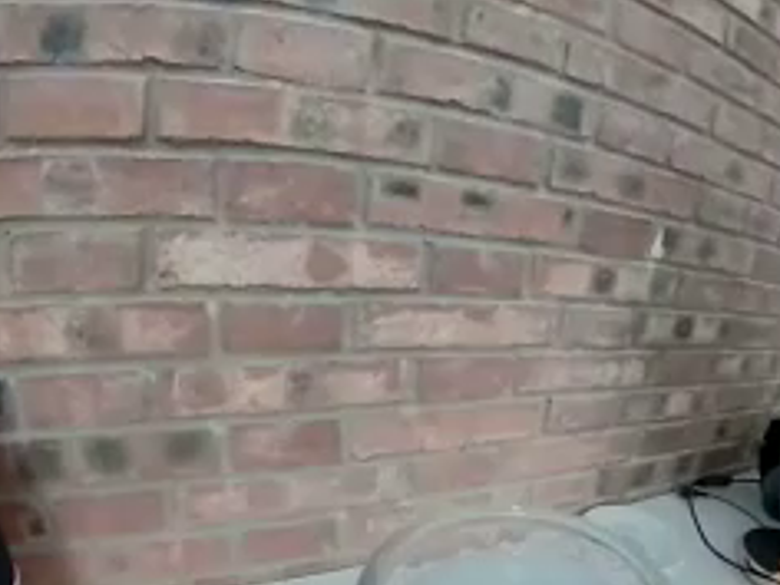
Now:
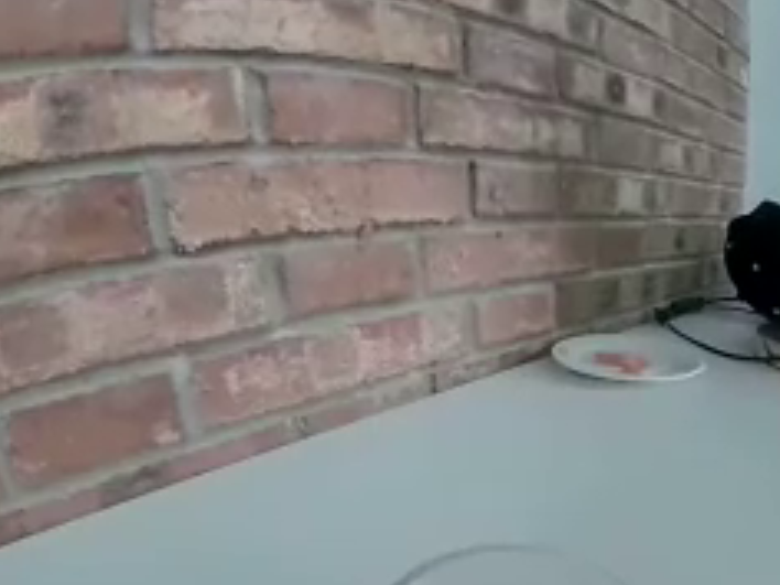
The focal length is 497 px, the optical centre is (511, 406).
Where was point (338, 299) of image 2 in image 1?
[442, 484]
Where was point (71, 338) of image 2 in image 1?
[287, 498]
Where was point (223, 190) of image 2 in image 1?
[385, 427]
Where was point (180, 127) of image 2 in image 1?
[367, 393]
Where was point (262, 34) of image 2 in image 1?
[421, 336]
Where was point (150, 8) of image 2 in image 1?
[354, 322]
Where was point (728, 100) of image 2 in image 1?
out of view
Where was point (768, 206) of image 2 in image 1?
out of view
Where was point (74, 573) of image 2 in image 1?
out of view
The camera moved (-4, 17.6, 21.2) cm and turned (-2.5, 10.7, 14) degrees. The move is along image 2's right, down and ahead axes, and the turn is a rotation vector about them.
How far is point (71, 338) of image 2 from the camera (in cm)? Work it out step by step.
Match in image 1: (287, 498)
Lens distortion: too large to triangulate
Depth ≈ 22.5 cm
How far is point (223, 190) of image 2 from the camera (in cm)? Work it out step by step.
Match in image 1: (385, 427)
Lens distortion: too large to triangulate
Depth ≈ 26.6 cm
